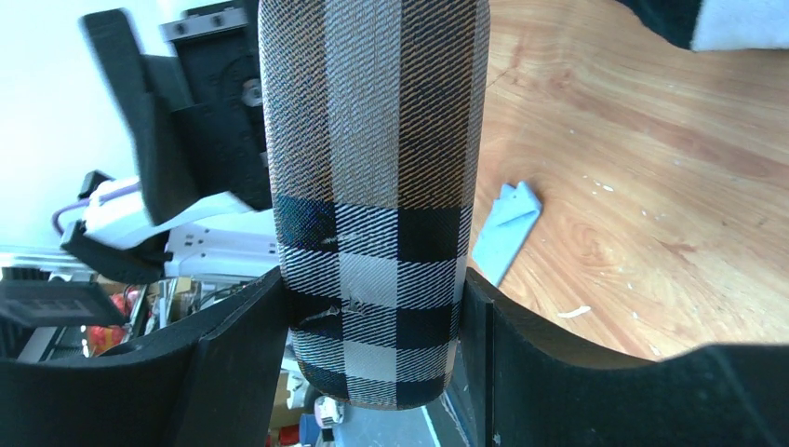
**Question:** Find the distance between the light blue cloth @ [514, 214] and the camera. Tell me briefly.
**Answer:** The light blue cloth @ [514, 214] sits about 41.2 cm away.

